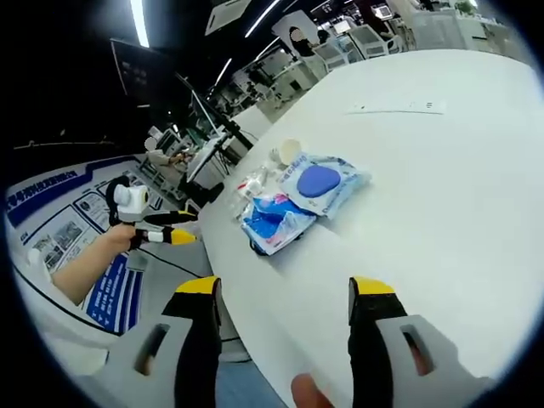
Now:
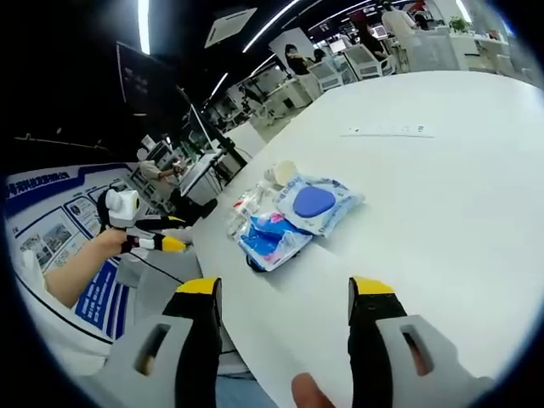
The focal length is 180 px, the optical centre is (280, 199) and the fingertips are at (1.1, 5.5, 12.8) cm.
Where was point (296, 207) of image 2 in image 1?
[300, 187]
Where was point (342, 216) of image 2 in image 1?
[347, 195]
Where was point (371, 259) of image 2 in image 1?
[377, 242]
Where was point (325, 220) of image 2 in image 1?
[330, 200]
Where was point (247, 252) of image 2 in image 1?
[250, 235]
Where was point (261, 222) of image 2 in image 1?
[264, 203]
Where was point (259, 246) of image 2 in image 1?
[262, 229]
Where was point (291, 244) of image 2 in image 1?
[293, 225]
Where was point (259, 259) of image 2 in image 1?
[261, 242]
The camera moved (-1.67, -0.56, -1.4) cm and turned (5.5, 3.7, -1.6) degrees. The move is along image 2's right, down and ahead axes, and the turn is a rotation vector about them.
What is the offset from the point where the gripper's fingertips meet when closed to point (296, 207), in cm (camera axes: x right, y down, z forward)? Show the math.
Same point in image 1: (300, 187)
Lens distortion: small
Corrected for the turn = (300, 187) rotated by (-5.5, -3.7, 1.6) degrees = (288, 205)
Disparity in x = 288 - 296 = -8 px, too small to triangulate
Depth ≈ 37.6 cm
Right of the camera ≈ 3.2 cm
Down from the camera ≈ 1.8 cm
Offset = (right, down, depth) - fingertips = (3.2, 1.8, 37.6) - (1.1, 5.5, 12.8) = (2.1, -3.7, 24.8) cm
Would closing now pinch that exact spot? no
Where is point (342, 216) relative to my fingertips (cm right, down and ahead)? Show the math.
Same point in image 1: (347, 195)
Lens distortion: small
Corrected for the turn = (347, 195) rotated by (-5.5, -3.7, 1.6) degrees = (334, 214)
Disparity in x = 334 - 342 = -8 px, too small to triangulate
Depth ≈ 30.7 cm
Right of the camera ≈ 11.0 cm
Down from the camera ≈ 3.1 cm
Offset = (right, down, depth) - fingertips = (11.0, 3.1, 30.7) - (1.1, 5.5, 12.8) = (9.9, -2.4, 17.9) cm
Would closing now pinch that exact spot? no
